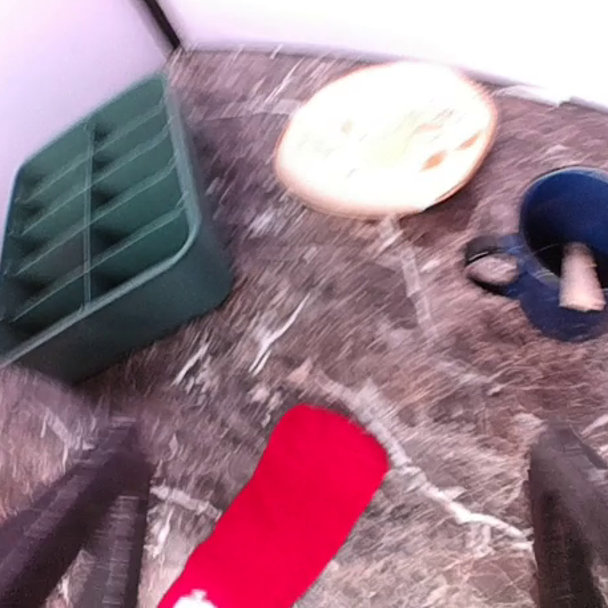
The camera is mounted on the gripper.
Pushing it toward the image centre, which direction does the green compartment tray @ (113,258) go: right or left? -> right
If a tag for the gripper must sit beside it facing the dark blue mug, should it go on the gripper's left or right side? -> right
